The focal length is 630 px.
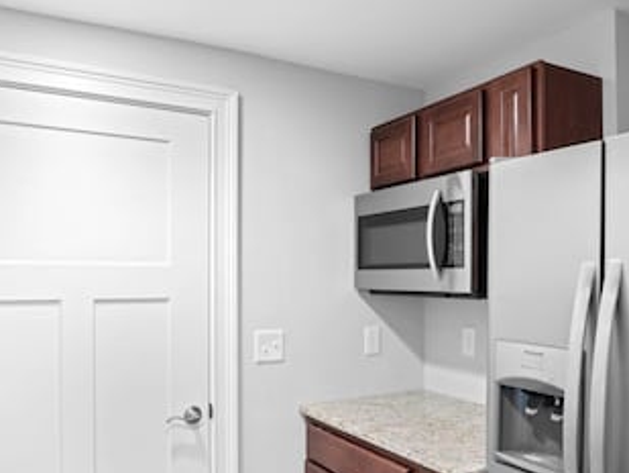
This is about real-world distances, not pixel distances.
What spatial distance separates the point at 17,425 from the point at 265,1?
1.61 meters

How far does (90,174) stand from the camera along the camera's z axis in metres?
2.33

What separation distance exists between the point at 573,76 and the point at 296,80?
114 centimetres

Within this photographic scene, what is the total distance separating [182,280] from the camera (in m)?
2.43

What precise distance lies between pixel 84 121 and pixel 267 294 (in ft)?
2.97

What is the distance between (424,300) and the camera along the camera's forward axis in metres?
2.91

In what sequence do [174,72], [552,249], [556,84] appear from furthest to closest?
[174,72]
[556,84]
[552,249]

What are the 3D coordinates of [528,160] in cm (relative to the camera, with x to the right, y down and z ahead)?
(54, -19, 156)

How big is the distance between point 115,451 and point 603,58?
2154mm

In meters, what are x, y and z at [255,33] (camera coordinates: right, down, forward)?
(-0.20, -0.72, 2.40)

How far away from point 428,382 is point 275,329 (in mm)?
794

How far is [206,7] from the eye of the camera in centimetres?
219

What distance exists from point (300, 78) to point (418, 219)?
0.83 metres

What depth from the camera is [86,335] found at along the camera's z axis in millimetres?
2271

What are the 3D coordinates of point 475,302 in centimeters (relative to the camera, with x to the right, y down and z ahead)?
(68, 28, 259)

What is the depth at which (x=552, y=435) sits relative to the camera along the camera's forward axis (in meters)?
1.49

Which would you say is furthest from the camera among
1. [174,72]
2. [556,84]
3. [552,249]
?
[174,72]

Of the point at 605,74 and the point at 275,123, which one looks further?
the point at 275,123

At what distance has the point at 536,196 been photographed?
1.52 m

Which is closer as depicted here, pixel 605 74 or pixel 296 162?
pixel 605 74

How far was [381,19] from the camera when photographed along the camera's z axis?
223 centimetres

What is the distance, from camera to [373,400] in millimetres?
2649

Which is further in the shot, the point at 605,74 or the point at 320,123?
the point at 320,123
